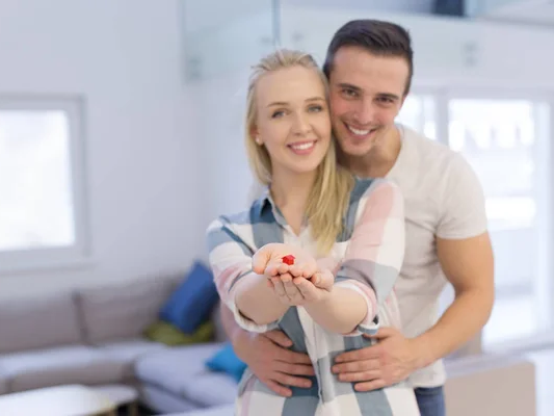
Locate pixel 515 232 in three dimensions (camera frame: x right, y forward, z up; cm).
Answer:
(194, 658, -20)

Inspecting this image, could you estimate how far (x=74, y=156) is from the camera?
5798mm

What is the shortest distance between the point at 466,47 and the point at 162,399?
3111 mm

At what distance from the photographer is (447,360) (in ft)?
9.89

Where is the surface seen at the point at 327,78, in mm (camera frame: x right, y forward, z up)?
(109, 1728, 277)

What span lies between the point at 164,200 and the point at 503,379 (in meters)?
3.76

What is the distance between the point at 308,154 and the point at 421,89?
178 inches

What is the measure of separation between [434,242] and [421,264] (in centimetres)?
6

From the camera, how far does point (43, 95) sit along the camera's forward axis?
5634 millimetres

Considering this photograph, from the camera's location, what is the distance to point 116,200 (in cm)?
587

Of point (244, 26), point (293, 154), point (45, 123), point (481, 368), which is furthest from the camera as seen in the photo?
point (45, 123)

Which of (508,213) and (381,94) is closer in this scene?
(381,94)

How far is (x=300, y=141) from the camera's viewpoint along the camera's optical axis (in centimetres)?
152

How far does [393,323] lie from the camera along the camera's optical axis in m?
1.58

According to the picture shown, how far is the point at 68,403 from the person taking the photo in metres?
4.21

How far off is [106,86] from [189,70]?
2.07 feet

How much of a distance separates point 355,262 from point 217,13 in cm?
431

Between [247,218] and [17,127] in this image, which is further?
[17,127]

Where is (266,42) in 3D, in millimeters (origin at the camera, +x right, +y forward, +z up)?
(-59, 4610, 945)

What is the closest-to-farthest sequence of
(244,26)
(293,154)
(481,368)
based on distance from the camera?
1. (293,154)
2. (481,368)
3. (244,26)

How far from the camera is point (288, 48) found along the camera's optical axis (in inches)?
63.8

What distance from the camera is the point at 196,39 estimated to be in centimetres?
582

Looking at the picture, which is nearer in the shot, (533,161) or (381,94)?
(381,94)
